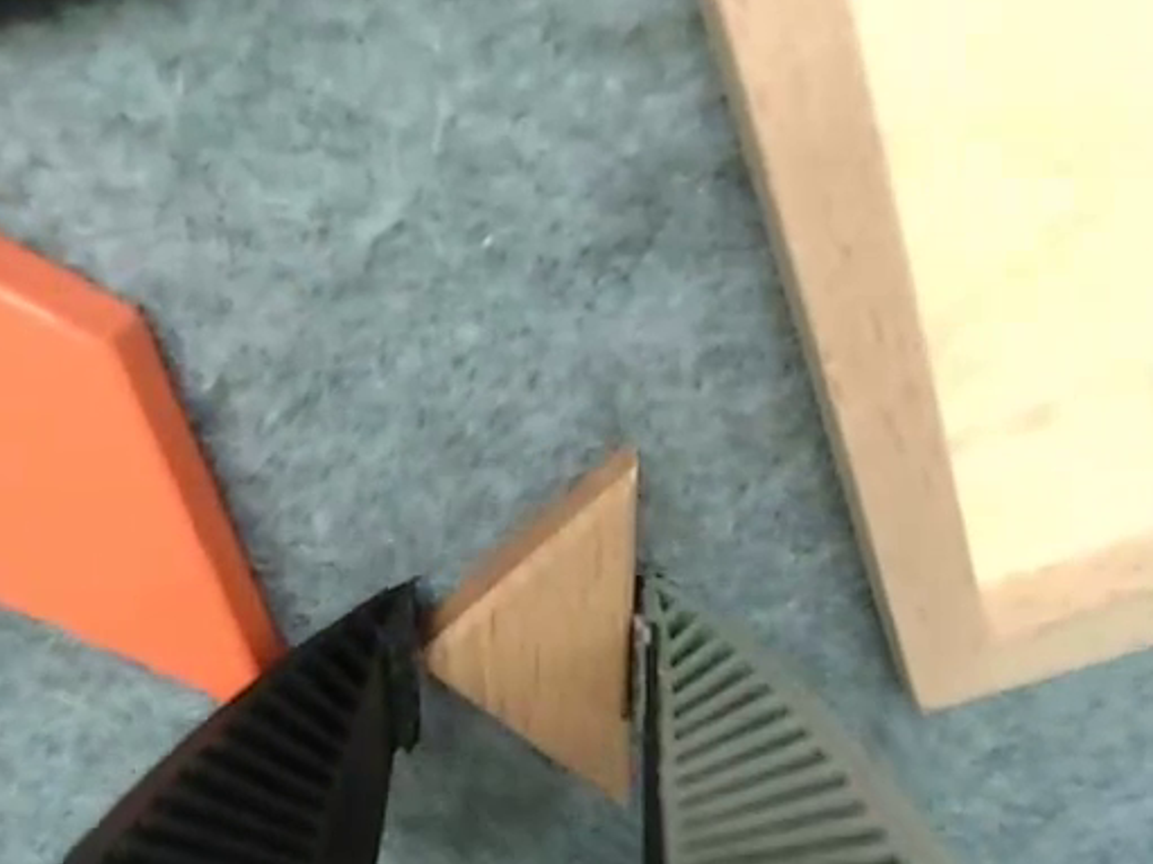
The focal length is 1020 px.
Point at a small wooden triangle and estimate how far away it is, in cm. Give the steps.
Position in the image: (553, 623)
Opposite edges: (432, 621), (631, 624)
Size in the image = sqrt((631 - 432)**2 + (624 - 621)**2) = 199 px
Real size ~ 2.2 cm
Depth = focal length * real size / size in the image = 1020 * 2.2 / 199 = 11.3 cm
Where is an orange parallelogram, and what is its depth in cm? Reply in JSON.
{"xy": [23, 409], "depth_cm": 9.4}
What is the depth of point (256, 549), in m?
0.115
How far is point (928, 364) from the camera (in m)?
0.097
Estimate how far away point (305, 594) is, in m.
0.119
